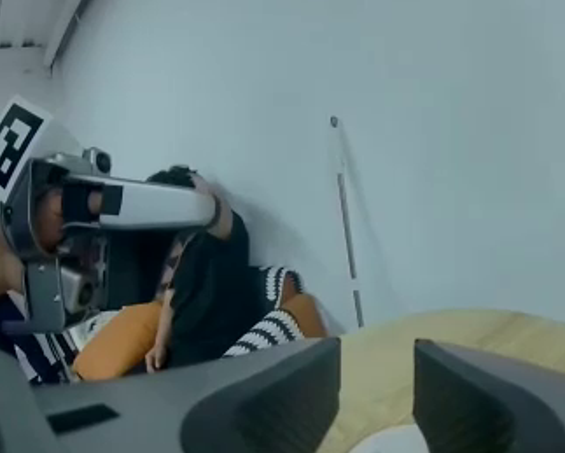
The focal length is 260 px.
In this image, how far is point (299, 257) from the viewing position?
3.444ft

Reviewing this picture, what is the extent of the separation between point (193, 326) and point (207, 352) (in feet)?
0.349

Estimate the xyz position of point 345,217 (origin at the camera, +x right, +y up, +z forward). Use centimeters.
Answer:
(19.0, 2.7, 80.3)

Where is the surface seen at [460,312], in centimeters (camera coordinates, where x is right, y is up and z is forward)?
(31.4, -16.7, 39.8)

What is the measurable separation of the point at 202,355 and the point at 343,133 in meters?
0.913

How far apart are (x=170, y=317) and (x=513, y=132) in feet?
4.392

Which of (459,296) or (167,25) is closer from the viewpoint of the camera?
(459,296)

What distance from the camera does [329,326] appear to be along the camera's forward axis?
1098 mm

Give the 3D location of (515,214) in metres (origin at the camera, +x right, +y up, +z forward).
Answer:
(0.623, 0.029, 0.533)

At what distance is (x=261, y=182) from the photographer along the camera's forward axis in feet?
3.386

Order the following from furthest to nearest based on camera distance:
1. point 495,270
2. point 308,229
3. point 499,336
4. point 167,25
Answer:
point 167,25 > point 308,229 > point 495,270 > point 499,336

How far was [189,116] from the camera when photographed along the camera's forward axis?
1.163m

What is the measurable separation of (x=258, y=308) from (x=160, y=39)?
132.1 centimetres

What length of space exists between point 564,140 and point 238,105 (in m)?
1.069

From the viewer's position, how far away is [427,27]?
0.520m

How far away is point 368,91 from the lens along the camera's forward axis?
2.240 ft

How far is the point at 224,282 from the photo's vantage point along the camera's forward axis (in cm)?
104.2

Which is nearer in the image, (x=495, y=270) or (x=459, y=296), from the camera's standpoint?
(x=495, y=270)

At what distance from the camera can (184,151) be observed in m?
1.255

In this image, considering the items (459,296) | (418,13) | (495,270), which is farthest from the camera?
(459,296)

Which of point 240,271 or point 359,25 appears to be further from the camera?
point 240,271

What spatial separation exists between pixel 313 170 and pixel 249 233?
0.433m

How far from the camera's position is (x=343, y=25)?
65.7cm
